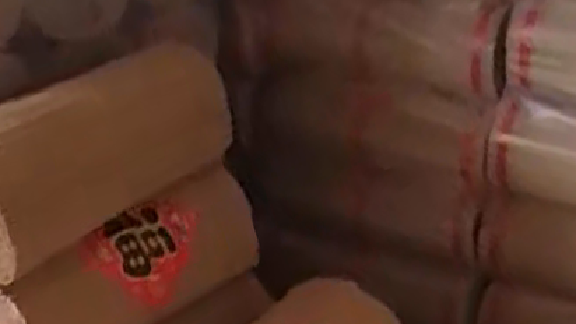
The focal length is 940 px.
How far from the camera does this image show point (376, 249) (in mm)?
1267

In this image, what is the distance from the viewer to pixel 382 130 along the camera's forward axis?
1243mm

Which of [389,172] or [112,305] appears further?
[389,172]

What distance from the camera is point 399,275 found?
1.255m

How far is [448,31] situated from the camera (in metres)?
1.114

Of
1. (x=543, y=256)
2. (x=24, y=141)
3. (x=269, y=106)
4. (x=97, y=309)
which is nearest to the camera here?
(x=24, y=141)

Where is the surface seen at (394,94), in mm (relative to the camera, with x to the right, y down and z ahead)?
(138, -87, 1211)

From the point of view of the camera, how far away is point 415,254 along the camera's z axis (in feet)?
4.042

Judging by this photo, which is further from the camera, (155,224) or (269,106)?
(269,106)

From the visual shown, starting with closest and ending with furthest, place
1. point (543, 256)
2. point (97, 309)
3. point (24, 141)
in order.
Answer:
1. point (24, 141)
2. point (97, 309)
3. point (543, 256)

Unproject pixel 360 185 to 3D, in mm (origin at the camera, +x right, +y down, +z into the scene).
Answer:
(98, 32, 1280)

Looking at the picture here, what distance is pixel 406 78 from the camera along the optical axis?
119.8 cm

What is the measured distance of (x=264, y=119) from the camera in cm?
132.4

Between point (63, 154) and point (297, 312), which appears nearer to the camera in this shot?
point (63, 154)

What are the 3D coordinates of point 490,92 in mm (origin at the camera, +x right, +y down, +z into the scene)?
(229, -78, 1069)

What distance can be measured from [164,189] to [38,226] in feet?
0.599

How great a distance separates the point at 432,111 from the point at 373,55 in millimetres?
103

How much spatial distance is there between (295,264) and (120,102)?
504 millimetres

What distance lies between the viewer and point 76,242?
0.816 metres

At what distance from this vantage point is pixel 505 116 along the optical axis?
41.04 inches

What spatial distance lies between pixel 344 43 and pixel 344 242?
275mm

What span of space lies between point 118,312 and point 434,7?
1.687 ft

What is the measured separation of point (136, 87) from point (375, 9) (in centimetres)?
36.9
